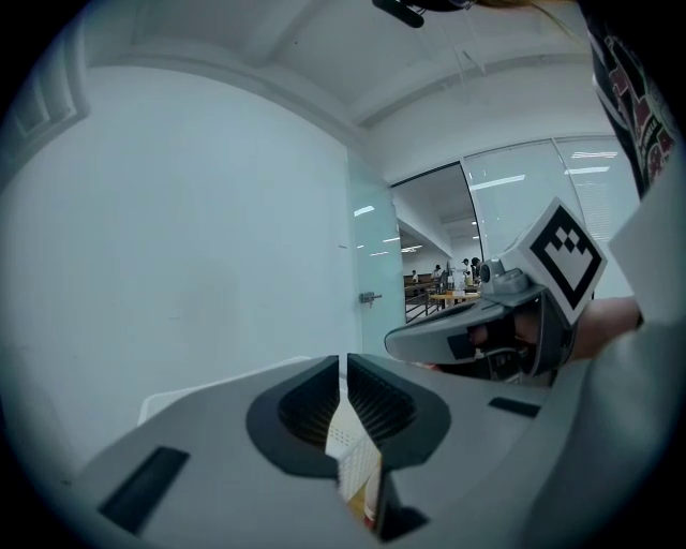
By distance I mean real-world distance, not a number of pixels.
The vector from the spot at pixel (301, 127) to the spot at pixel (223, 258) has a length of 118.6cm.
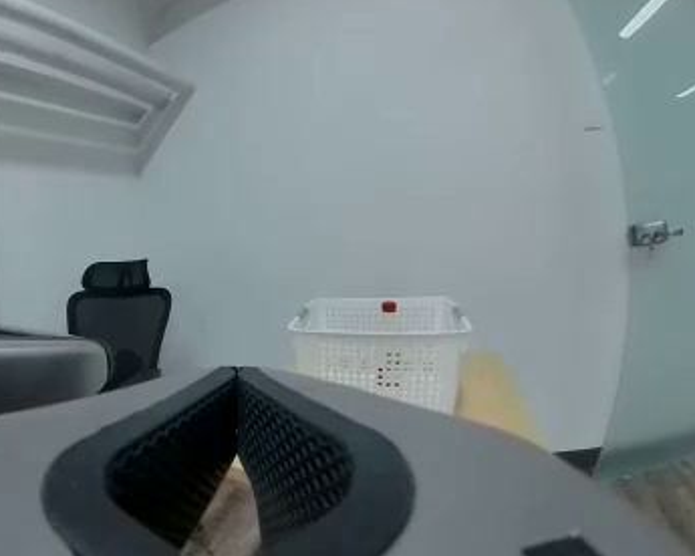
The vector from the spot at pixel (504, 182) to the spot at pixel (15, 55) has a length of 210.2cm.
